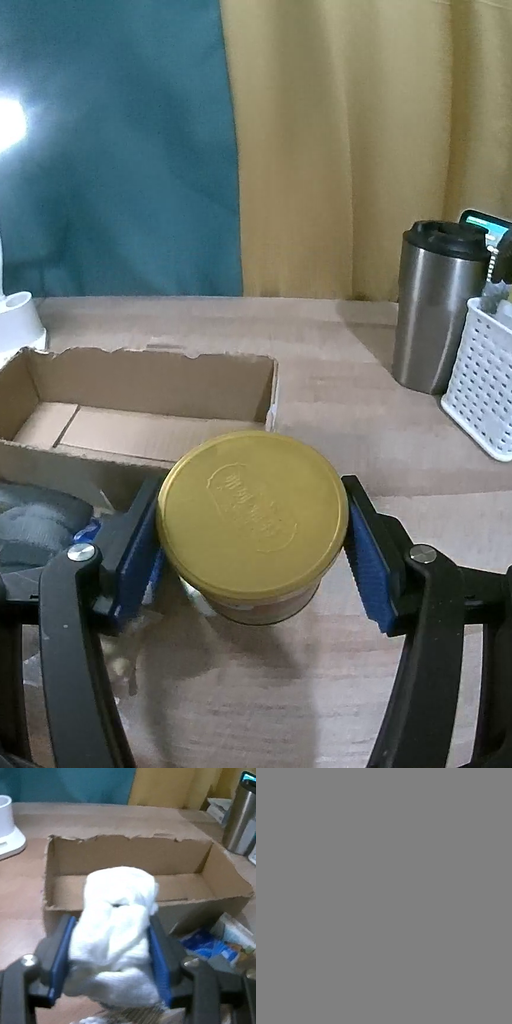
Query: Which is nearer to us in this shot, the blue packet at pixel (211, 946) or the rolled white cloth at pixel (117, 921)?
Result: the rolled white cloth
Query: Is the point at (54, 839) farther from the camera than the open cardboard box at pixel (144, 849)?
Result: nope
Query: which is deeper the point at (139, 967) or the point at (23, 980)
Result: the point at (139, 967)
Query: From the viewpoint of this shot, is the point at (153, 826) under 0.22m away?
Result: nope
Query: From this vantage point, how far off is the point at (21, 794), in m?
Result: about 0.423m
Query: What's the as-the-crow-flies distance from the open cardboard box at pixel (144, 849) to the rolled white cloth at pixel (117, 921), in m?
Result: about 0.214m
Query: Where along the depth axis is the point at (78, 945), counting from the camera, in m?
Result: about 0.097m
